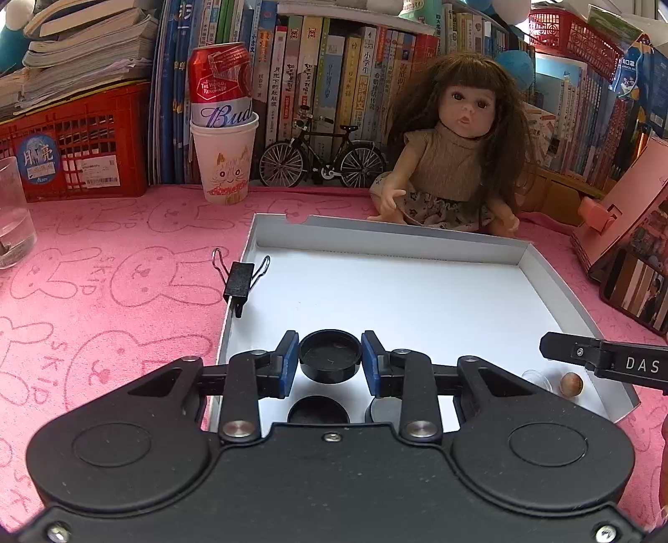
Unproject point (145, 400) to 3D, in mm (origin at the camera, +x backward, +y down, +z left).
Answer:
(-63, 35, 47)

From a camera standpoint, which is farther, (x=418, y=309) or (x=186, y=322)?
(x=418, y=309)

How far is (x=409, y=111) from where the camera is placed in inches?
12.77

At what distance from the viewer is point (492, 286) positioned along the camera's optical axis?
281 mm

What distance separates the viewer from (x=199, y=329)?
0.20 metres

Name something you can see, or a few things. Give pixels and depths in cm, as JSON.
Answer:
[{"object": "black cap", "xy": [329, 355], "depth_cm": 15.7}]

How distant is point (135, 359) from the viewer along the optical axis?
0.17 meters

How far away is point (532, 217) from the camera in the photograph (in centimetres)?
45.0

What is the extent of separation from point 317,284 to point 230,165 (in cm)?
16.7

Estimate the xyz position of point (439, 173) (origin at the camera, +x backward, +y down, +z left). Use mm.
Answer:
(-342, -106, -127)

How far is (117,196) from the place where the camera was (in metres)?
0.33

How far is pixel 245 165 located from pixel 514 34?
0.52m

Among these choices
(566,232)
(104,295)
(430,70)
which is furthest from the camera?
(566,232)

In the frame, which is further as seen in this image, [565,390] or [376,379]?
[565,390]

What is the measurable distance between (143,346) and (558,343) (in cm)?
27.5

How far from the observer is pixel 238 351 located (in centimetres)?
17.7

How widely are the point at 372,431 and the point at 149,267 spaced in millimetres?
246

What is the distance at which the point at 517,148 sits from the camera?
0.30m
